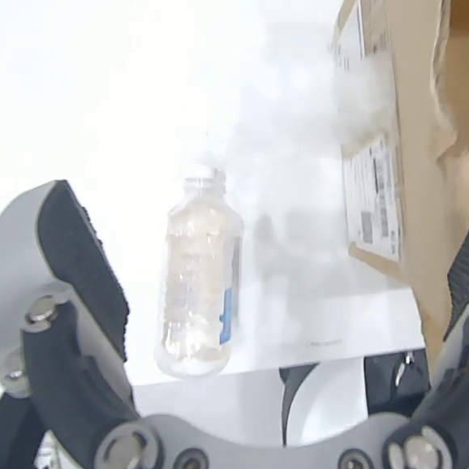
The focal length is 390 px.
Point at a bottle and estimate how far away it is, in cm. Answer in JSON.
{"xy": [206, 230], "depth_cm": 34.6}
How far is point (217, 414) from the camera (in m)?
0.970
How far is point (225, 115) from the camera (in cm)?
38.9
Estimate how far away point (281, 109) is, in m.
0.392
